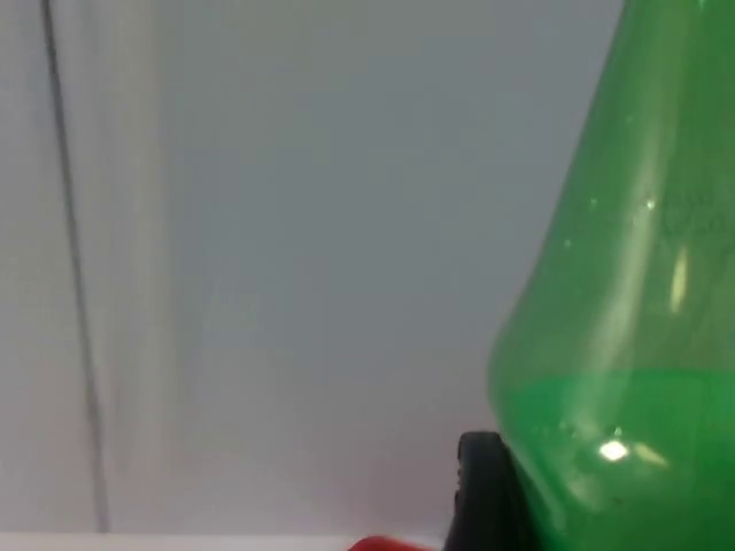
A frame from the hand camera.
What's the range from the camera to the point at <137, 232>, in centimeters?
The depth is 39.6 cm.
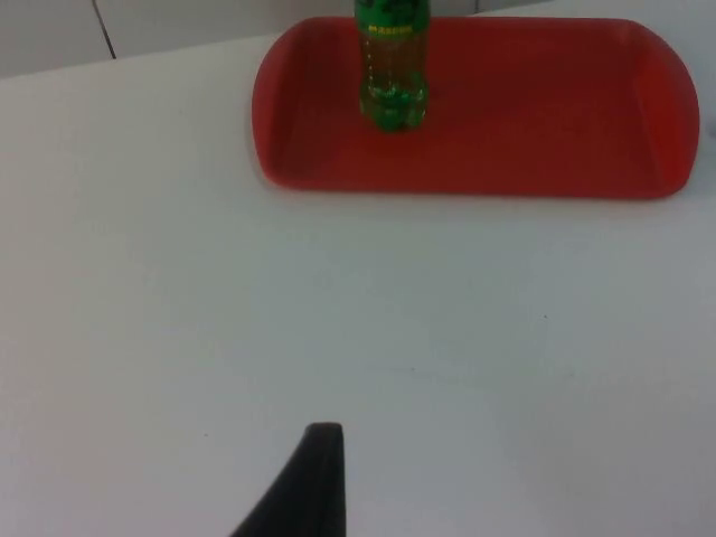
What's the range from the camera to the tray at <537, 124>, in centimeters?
The depth is 61.9 cm.
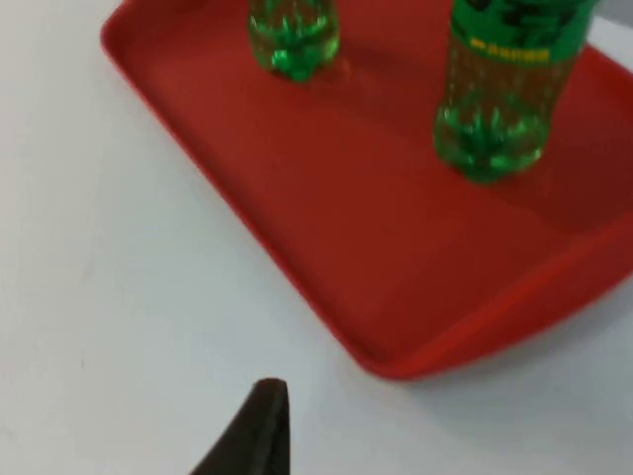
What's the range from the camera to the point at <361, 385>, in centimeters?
The depth is 30.8 cm.
